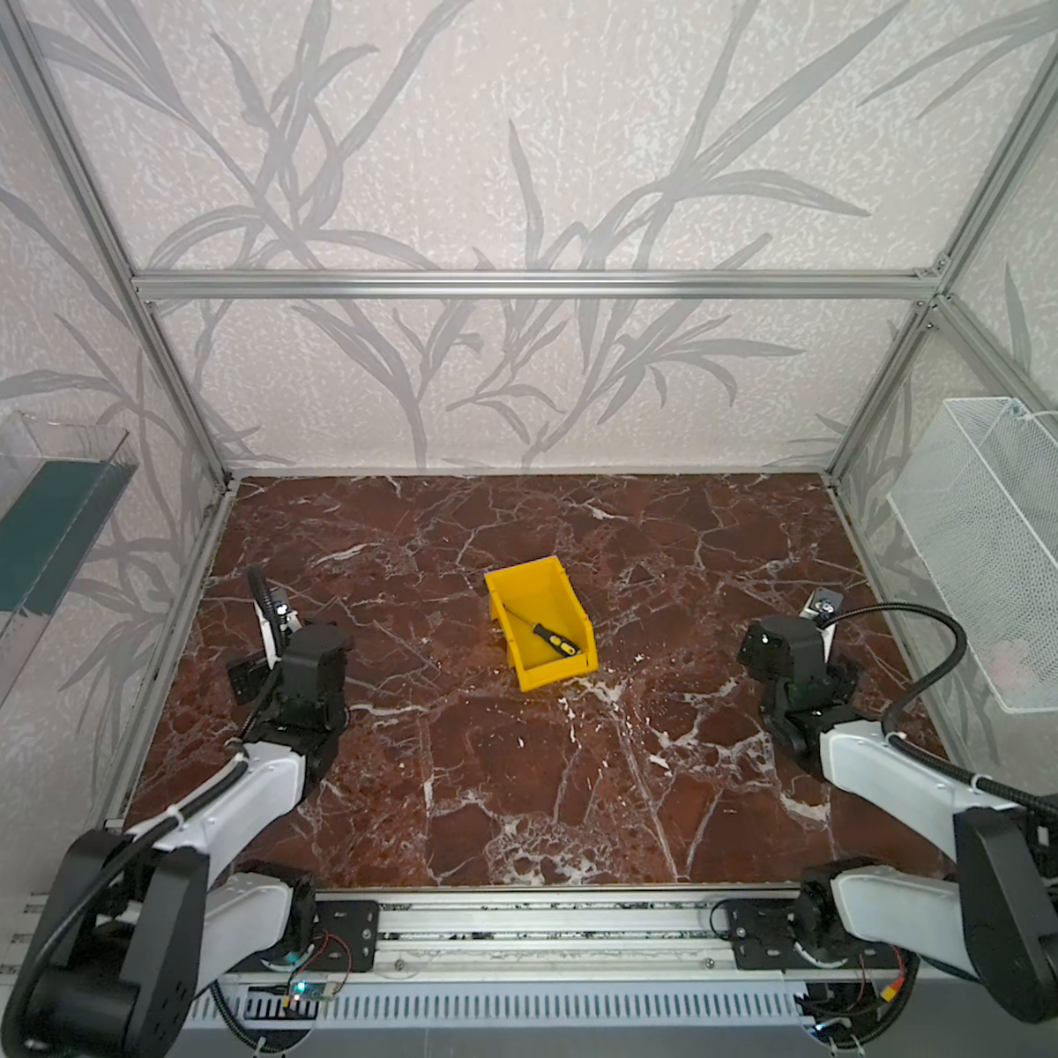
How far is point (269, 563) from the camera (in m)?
1.111
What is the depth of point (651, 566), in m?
1.102
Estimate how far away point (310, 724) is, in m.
0.689
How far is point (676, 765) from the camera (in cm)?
88.6
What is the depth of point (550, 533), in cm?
115.2
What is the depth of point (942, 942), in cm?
51.3
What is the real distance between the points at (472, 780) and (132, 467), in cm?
58.7
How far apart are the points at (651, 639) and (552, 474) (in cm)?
37.7
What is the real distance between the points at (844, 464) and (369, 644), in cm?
93.9
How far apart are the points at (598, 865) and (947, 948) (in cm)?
38.6
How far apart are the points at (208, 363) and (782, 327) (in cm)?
95.1
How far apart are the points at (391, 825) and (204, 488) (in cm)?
74.6
